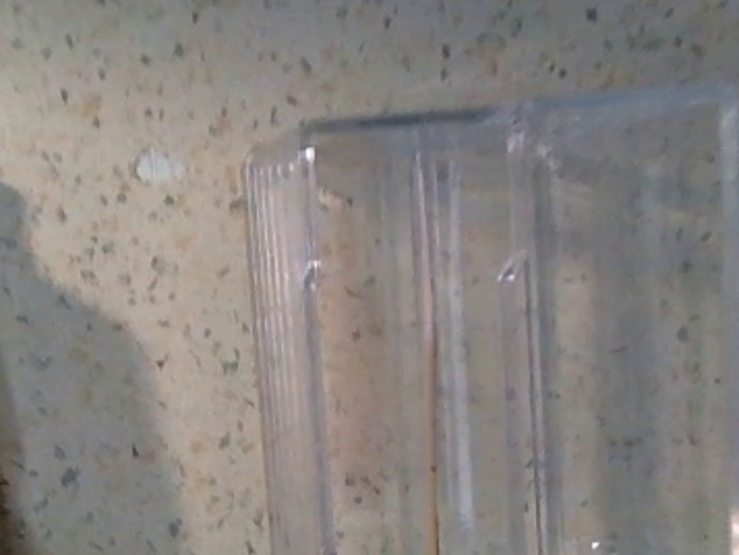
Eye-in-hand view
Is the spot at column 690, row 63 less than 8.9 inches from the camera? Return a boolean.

True

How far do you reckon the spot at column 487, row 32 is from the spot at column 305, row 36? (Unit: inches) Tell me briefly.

I get 1.6 inches.

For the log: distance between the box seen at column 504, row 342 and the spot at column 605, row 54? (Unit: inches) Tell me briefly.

My estimate is 2.7 inches.

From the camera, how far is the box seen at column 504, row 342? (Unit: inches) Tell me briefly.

That's 7.2 inches.

